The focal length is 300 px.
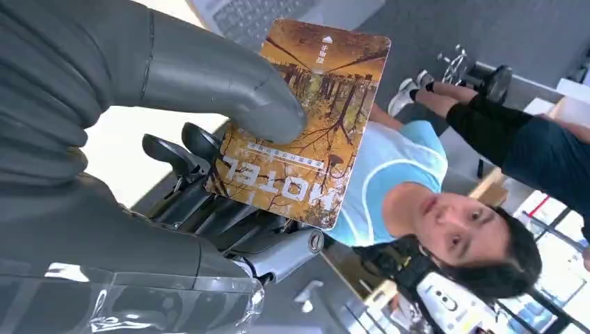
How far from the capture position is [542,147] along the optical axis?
62.66 inches

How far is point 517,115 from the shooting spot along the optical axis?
5.690ft

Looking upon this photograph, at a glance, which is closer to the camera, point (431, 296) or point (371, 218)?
point (371, 218)

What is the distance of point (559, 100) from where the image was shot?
2.259 meters

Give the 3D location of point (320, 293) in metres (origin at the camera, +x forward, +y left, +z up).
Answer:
(3.379, -0.280, -1.396)

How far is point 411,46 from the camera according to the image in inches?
78.18

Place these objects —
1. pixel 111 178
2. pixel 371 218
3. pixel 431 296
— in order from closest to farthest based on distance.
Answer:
pixel 111 178
pixel 371 218
pixel 431 296

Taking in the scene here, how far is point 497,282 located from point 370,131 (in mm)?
471

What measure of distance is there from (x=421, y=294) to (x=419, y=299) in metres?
0.035

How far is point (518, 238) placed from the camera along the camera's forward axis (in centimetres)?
58.1

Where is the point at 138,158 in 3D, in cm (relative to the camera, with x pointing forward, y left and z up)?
(54.4, 28.5, 1.9)

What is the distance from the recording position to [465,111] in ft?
6.217

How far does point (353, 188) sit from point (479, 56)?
8.067 feet

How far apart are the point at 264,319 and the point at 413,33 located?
289.3cm

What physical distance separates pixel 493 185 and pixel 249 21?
259.5 centimetres

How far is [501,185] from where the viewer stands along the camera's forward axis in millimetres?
2454

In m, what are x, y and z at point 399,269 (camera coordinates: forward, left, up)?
(1.946, -0.676, -0.652)

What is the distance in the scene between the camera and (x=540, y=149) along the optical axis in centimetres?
159.4

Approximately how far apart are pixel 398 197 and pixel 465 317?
4.403 ft

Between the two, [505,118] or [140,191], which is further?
[505,118]

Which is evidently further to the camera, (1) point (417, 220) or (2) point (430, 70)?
(2) point (430, 70)

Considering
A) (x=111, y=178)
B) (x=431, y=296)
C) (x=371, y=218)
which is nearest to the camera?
(x=111, y=178)

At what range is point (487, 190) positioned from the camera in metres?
2.429
